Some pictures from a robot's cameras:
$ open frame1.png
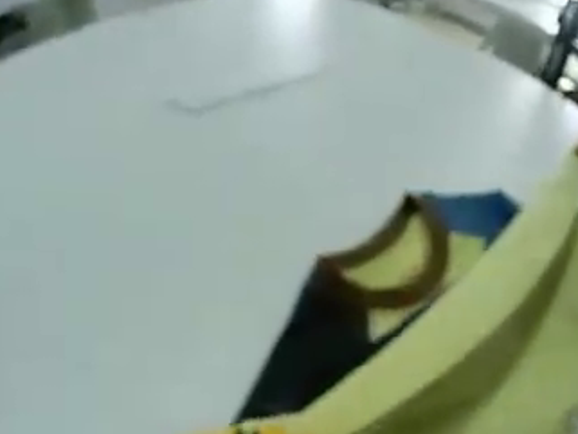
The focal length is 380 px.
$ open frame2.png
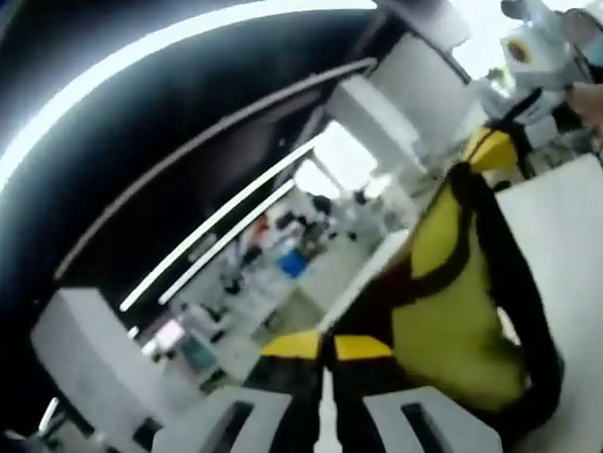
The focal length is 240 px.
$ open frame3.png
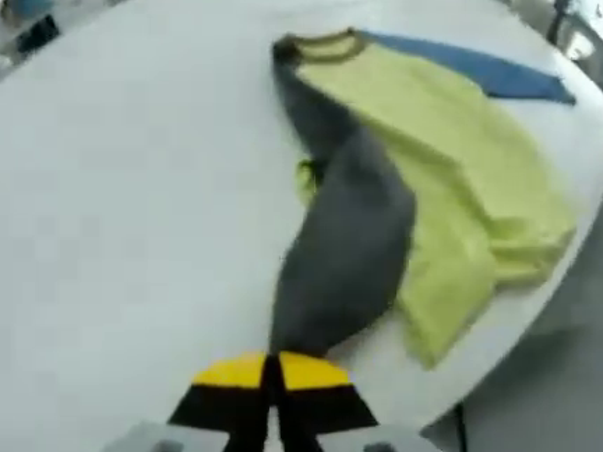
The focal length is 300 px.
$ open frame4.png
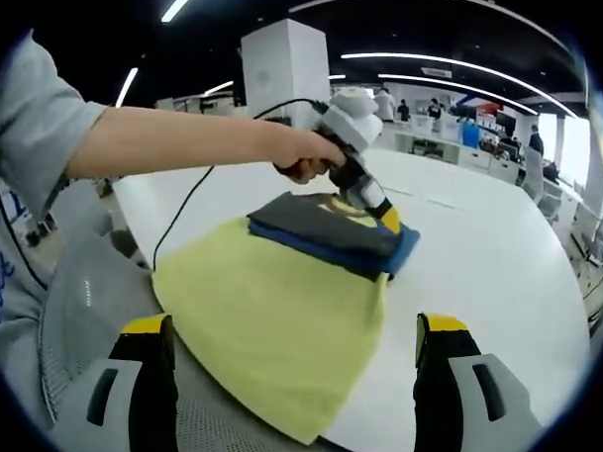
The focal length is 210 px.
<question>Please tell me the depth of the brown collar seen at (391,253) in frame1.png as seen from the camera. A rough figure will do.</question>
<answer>Around 293 mm.</answer>
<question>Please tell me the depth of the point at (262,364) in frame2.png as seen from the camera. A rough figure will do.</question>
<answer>Around 81 mm.</answer>
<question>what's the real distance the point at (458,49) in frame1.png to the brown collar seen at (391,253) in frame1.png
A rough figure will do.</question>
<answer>Around 684 mm.</answer>
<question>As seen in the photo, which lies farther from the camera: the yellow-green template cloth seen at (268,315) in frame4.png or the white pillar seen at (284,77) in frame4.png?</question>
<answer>The white pillar.</answer>
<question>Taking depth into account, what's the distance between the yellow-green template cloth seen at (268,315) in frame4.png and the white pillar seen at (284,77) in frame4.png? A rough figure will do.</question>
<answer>Around 3167 mm.</answer>
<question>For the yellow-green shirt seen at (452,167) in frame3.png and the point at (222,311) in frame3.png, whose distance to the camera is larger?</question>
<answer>The yellow-green shirt seen at (452,167) in frame3.png.</answer>
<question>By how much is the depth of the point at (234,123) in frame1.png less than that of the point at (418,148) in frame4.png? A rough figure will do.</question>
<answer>3701 mm.</answer>
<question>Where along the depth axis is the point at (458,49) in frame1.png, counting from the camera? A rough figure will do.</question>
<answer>Around 748 mm.</answer>
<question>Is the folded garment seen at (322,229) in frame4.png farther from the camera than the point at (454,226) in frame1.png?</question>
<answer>Yes.</answer>
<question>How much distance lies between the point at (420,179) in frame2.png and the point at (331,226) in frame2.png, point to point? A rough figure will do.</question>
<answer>Around 2034 mm.</answer>
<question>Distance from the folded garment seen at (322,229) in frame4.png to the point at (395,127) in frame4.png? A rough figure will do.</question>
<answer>Around 2610 mm.</answer>
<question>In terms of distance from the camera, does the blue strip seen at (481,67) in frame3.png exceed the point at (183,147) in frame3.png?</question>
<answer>Yes.</answer>
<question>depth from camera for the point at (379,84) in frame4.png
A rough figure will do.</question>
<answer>Around 5103 mm.</answer>
